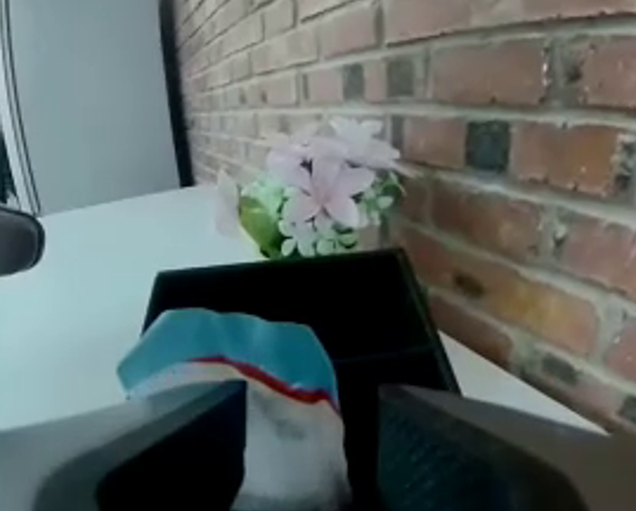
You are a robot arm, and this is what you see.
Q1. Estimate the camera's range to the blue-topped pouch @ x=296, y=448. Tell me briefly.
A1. About 10.2 cm.

